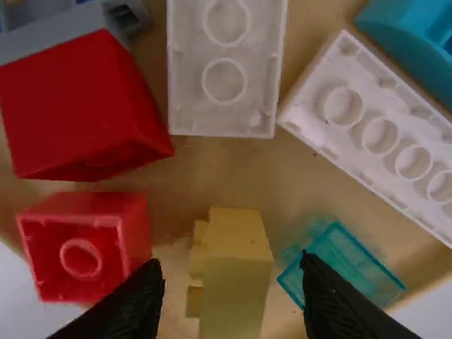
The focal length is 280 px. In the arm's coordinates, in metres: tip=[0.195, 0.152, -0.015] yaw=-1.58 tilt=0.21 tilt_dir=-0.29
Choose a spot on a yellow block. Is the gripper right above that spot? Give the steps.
Yellow block: at (234, 282)
Going straight down, the gripper lands at: (233, 272)
Gap right in the picture ≈ -0.001 m
Gap up in the picture ≈ 0.009 m, ignoring height (the point only appears below the landing spot because of the viewpoint)
Picture right, in the arm's axes = (cos(yaw), sin(yaw)) = (cos(-1.58), sin(-1.58)) = (-0.009, -1.000)
Picture up, in the arm's axes = (-sin(yaw), cos(yaw)) = (1.000, -0.009)
Move = gap right × picture right + gap up × picture up = -0.001 × (-0.009, -1.000) + 0.009 × (1.000, -0.009) = (0.009, 0.001) m
New position = tip + move = (0.195, 0.152) + (0.009, 0.001) = (0.204, 0.153) m
Length of the move = √(0.009² + 0.001²) = 0.009 m
Lined up (within 0.02 m)? 0.009 < 0.02, so yes
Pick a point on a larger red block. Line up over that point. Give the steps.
Larger red block: at (74, 106)
Going straight down, the gripper lands at: (233, 272)
Gap right in the picture ≈ -0.040 m
Gap up in the picture ≈ 0.056 m
Picture right, in the arm's axes = (cos(yaw), sin(yaw)) = (cos(-1.58), sin(-1.58)) = (-0.009, -1.000)
Picture up, in the arm's axes = (-sin(yaw), cos(yaw)) = (1.000, -0.009)
Move = gap right × picture right + gap up × picture up = -0.040 × (-0.009, -1.000) + 0.056 × (1.000, -0.009) = (0.056, 0.039) m
New position = tip + move = (0.195, 0.152) + (0.056, 0.039) = (0.251, 0.191) m
Length of the move = √(0.056² + 0.039²) = 0.068 m
Lined up already (within 0.02 m)? 0.068 ≥ 0.02, so no
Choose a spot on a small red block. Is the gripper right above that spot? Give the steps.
Small red block: at (85, 244)
Going straight down, the gripper lands at: (233, 272)
Gap right in the picture ≈ -0.043 m
Gap up in the picture ≈ 0.018 m
Picture right, in the arm's axes = (cos(yaw), sin(yaw)) = (cos(-1.58), sin(-1.58)) = (-0.009, -1.000)
Picture up, in the arm's axes = (-sin(yaw), cos(yaw)) = (1.000, -0.009)
Move = gap right × picture right + gap up × picture up = -0.043 × (-0.009, -1.000) + 0.018 × (1.000, -0.009) = (0.018, 0.043) m
New position = tip + move = (0.195, 0.152) + (0.018, 0.043) = (0.213, 0.195) m
Length of the move = √(0.018² + 0.043²) = 0.047 m
Lined up (within 0.02 m)? 0.047 ≥ 0.02, so no
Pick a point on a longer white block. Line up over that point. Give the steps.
Longer white block: at (388, 134)
Going straight down, the gripper lands at: (233, 272)
Gap right in the picture ≈ 0.049 m
Gap up in the picture ≈ 0.046 m
Picture right, in the arm's axes = (cos(yaw), sin(yaw)) = (cos(-1.58), sin(-1.58)) = (-0.009, -1.000)
Picture up, in the arm's axes = (-sin(yaw), cos(yaw)) = (1.000, -0.009)
Move = gap right × picture right + gap up × picture up = 0.049 × (-0.009, -1.000) + 0.046 × (1.000, -0.009) = (0.046, -0.049) m
New position = tip + move = (0.195, 0.152) + (0.046, -0.049) = (0.241, 0.103) m
Length of the move = √(0.046² + (-0.049)²) = 0.067 m
Lined up already (within 0.02 m)? 0.067 ≥ 0.02, so no
